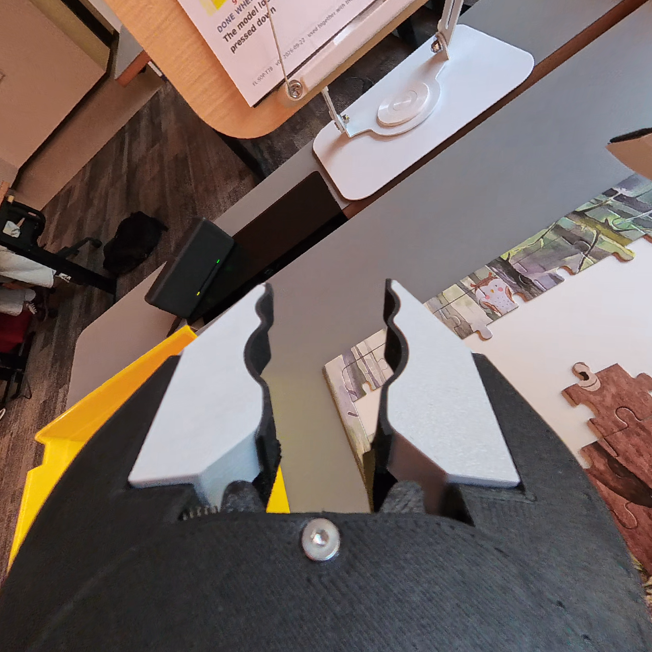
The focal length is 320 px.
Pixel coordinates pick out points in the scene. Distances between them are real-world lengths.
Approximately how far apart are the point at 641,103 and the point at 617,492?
28.6cm

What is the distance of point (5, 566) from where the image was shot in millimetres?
1715

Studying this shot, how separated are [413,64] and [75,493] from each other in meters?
0.507

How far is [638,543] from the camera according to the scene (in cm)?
17.0

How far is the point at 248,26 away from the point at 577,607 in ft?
1.059

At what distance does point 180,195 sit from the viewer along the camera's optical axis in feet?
7.440

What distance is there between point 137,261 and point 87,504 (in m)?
2.466

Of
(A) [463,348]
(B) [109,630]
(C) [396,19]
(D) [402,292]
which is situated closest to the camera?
(B) [109,630]

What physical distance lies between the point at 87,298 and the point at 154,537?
2932 millimetres

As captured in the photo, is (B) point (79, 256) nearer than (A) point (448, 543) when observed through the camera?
No

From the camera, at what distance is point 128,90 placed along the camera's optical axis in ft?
13.666

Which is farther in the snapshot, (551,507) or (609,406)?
(609,406)

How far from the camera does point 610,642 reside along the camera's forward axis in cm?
4.4

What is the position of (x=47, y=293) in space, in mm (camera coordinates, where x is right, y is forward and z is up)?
(-2111, 2476, 262)

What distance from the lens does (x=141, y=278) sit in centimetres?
210.1

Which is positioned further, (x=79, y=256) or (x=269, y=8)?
(x=79, y=256)

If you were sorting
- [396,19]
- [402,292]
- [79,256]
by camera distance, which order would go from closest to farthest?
[402,292] → [396,19] → [79,256]

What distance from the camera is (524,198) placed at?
26.4 centimetres

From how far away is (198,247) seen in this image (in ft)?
1.355

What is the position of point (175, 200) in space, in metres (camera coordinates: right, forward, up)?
(-1.065, 2.281, 0.899)

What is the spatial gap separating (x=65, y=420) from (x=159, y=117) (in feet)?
12.757

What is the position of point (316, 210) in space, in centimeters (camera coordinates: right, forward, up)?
(-1.2, 39.2, 14.3)

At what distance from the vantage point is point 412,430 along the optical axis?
0.234 ft
